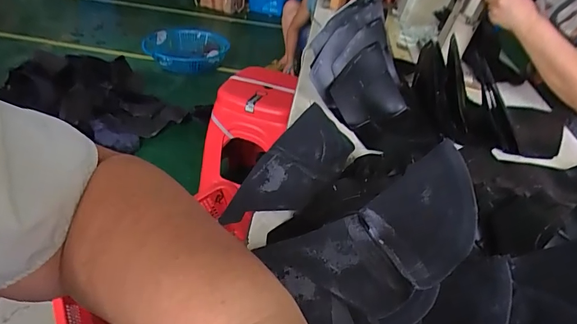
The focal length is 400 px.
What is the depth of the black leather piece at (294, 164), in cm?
59.5
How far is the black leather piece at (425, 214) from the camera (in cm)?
43.3
